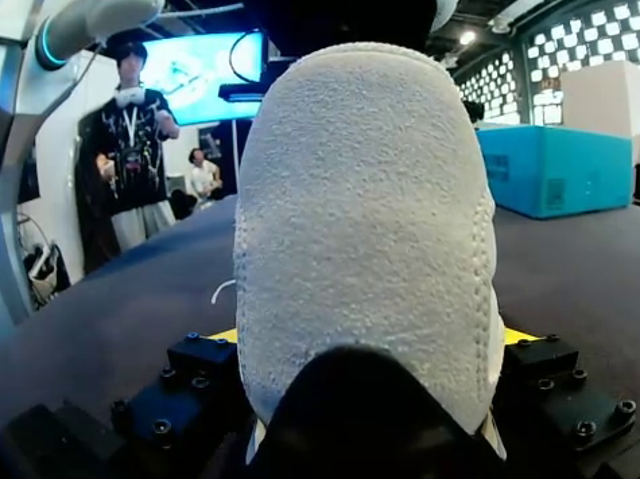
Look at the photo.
Question: What's the camera depth reading for the spot at pixel (206, 108)? (in feet) Leave out the unit.
Answer: 5.4

Question: What's the camera depth reading for the spot at pixel (514, 365)? (in feet) Leave out the unit.
Answer: 0.2

Question: What's the camera depth reading for the spot at pixel (464, 27)? (in feet) Leave out the unit.
Answer: 16.0

Question: What's the camera depth reading for the spot at pixel (177, 164)? (in feet) Leave out the unit.
Answer: 11.8

Question: What's the camera depth reading for the spot at pixel (584, 328)? (in feet) Leave out the unit.
Answer: 0.4

Question: What's the camera depth reading for the spot at pixel (470, 15)? (in feet) Leave out the unit.
Answer: 14.5

Question: Distance between the spot at pixel (514, 365) and the spot at pixel (225, 111) please
(in feet) Leave out the unit.
Answer: 6.5

Question: Range to the spot at pixel (225, 111)? (in feet) Leave out the unit.
Answer: 5.5

